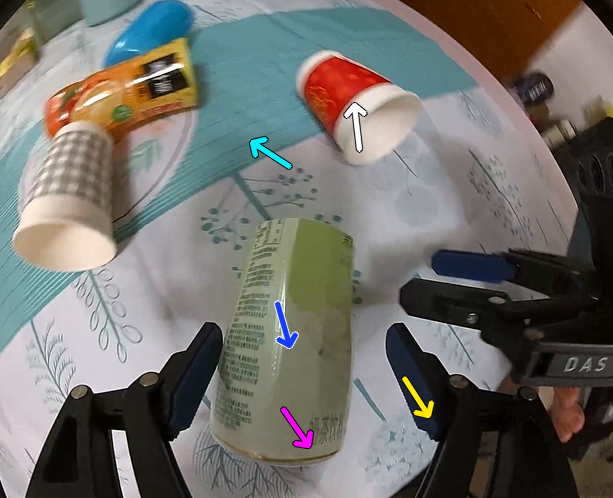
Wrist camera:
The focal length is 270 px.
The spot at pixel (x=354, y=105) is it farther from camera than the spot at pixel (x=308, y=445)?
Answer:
Yes.
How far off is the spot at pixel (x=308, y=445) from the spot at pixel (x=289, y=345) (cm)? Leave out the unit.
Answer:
4.1
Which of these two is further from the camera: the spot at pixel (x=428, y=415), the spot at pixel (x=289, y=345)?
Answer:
spot at pixel (x=289, y=345)
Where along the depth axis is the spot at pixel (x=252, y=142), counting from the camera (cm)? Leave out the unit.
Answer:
18.6
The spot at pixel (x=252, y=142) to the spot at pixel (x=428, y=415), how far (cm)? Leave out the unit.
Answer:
19.6
